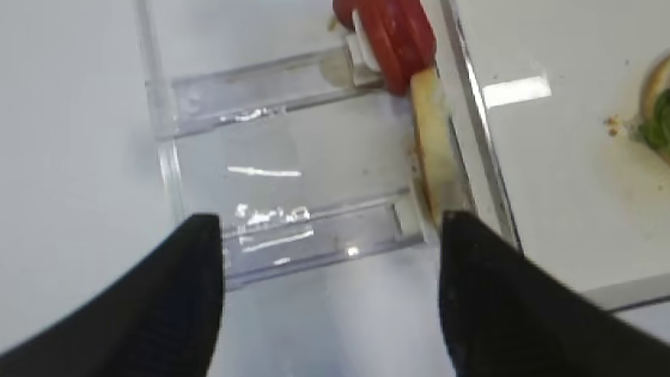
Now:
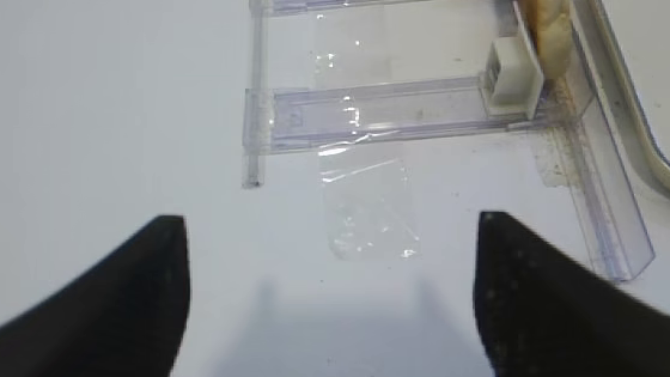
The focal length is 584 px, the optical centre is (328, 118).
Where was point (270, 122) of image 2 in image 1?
hidden
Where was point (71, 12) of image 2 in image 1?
out of view
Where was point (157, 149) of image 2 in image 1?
hidden
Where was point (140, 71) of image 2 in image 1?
[63, 221]
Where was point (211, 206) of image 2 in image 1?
hidden
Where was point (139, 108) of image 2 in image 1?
[73, 264]
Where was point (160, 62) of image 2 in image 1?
[81, 208]
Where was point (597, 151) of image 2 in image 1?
hidden
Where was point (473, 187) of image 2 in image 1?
[386, 308]
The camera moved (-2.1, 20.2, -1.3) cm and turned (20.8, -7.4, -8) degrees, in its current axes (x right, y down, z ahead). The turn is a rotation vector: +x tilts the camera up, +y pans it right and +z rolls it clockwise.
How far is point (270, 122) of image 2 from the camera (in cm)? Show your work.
In image 1: hidden, so can't triangulate
Estimated depth ~ 32.7 cm
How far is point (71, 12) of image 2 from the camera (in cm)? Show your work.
In image 1: out of view, so can't triangulate
Estimated depth ~ 38.9 cm
